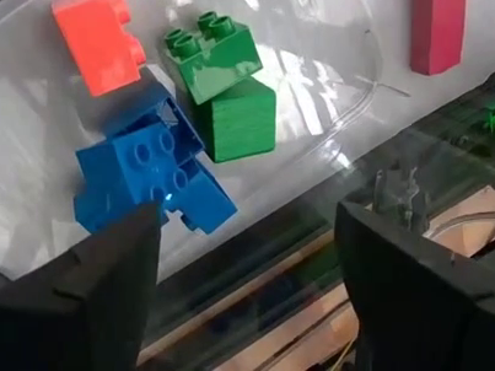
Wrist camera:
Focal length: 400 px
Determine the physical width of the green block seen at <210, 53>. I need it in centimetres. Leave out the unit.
3.3

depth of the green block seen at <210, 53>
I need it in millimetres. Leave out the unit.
158

